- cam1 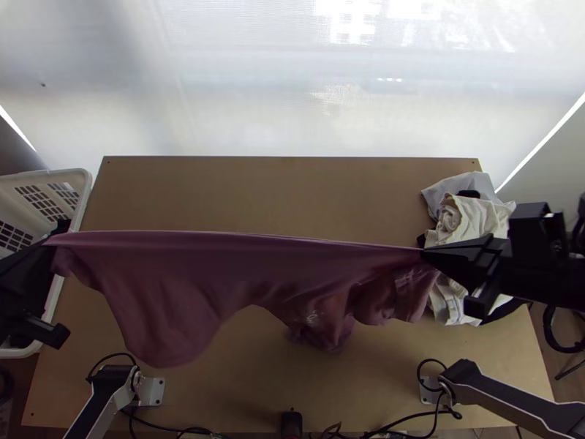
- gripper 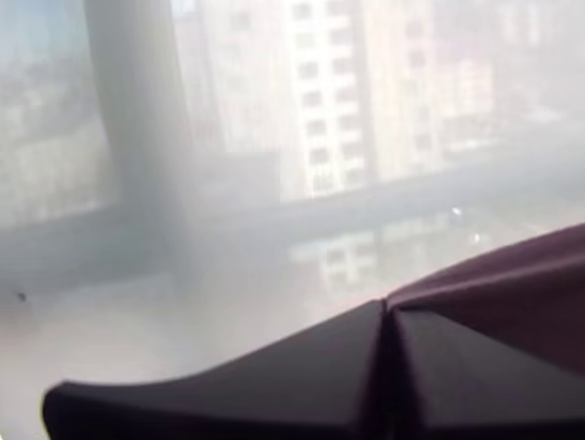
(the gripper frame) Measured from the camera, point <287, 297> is 88.8 centimetres away.
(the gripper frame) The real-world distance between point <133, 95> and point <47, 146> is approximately 17.1 centimetres.
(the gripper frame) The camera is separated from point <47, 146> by 74.8 centimetres.
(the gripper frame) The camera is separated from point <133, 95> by 73.7 centimetres.
